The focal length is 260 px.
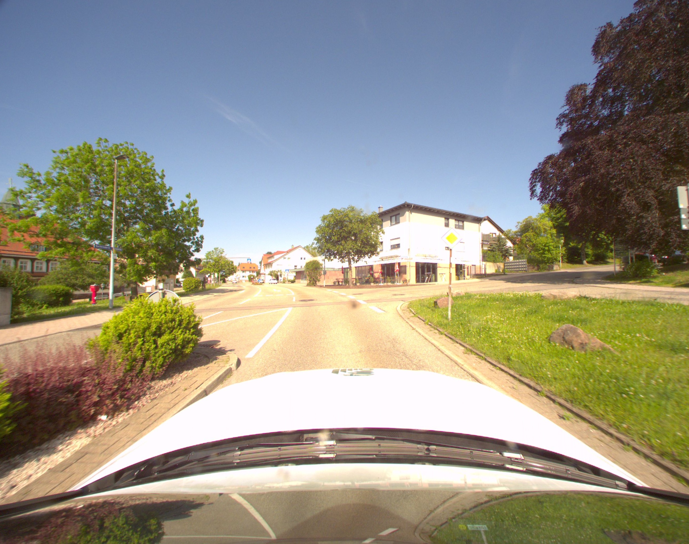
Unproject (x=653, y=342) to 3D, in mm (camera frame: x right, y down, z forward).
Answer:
(4581, 1068, 3881)

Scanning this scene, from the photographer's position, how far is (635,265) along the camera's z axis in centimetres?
1496

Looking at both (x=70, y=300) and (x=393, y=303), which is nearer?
(x=393, y=303)

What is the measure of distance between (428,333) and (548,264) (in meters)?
34.5

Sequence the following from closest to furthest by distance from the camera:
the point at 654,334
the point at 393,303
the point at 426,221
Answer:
the point at 654,334 < the point at 393,303 < the point at 426,221

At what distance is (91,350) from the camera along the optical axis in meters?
2.90

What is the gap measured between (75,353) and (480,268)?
3850cm

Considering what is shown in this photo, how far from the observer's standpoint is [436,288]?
20.8 metres

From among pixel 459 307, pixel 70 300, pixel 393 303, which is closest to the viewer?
pixel 459 307

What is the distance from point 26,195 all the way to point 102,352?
778 inches

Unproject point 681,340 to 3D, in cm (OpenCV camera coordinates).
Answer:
(483, 101, 375)

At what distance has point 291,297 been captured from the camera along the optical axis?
59.1 ft

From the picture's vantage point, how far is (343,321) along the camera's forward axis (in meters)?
8.27

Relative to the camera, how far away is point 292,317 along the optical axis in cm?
946

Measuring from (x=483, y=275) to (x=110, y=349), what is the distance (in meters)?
34.8

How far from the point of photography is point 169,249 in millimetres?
20429

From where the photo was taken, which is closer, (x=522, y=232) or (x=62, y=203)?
(x=62, y=203)

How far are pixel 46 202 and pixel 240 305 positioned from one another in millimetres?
11483

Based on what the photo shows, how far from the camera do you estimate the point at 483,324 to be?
18.4 feet

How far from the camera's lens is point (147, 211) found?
18.0 m

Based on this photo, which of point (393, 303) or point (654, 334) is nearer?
point (654, 334)

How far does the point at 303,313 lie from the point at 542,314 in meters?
7.73

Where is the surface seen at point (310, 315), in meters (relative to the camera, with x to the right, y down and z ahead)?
(-1.49, 1.69, 9.80)
